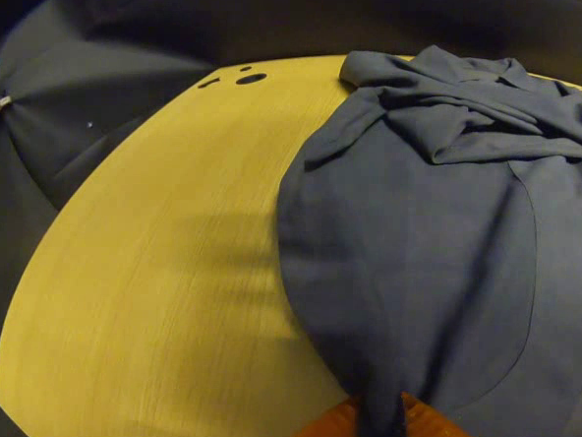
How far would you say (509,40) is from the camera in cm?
39.8

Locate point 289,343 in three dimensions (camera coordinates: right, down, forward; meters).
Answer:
(-0.004, 0.073, 0.155)

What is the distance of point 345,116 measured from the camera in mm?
278

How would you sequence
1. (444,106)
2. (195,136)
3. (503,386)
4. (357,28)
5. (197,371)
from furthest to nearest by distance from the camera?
(357,28) → (195,136) → (444,106) → (197,371) → (503,386)

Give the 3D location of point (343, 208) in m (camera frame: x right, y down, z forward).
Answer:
(0.035, -0.008, 0.211)

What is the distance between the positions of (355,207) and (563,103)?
1.020 feet

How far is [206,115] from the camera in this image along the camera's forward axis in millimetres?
421

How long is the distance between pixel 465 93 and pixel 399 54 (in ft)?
1.181

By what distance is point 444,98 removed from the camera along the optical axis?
0.814 ft

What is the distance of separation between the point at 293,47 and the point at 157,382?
64.6cm

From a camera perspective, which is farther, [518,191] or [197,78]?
[197,78]

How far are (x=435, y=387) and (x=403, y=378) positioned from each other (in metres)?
0.016

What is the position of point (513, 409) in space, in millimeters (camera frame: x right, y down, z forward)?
(96, 100, 91)

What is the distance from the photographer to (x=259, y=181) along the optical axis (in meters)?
0.269

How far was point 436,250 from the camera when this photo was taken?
172 millimetres

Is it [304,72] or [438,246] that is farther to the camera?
[304,72]

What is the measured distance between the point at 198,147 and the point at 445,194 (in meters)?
0.270

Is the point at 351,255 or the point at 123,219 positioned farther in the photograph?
the point at 123,219

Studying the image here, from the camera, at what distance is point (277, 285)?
0.609 ft

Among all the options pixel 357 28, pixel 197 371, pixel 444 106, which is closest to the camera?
pixel 197 371

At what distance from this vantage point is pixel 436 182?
216mm

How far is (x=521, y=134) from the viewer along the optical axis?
228 millimetres

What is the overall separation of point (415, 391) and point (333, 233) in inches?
4.57
